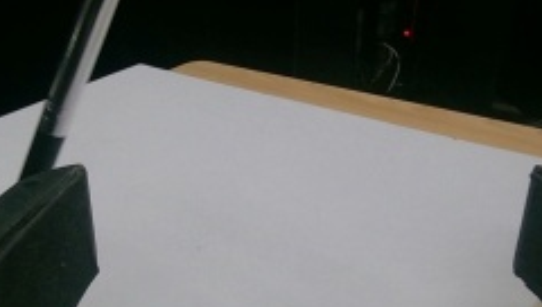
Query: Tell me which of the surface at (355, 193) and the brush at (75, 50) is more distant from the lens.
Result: the surface at (355, 193)
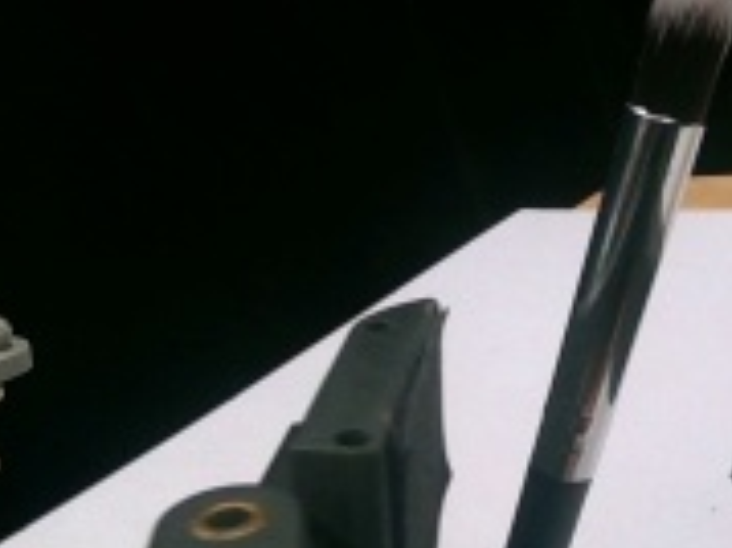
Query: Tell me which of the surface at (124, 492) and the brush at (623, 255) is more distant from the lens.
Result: the surface at (124, 492)
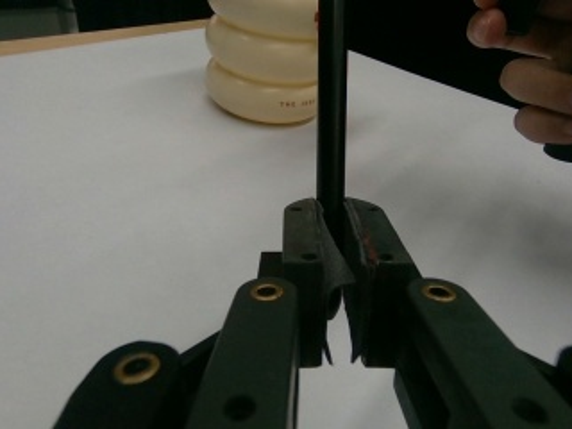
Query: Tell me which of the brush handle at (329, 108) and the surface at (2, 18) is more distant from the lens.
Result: the surface at (2, 18)
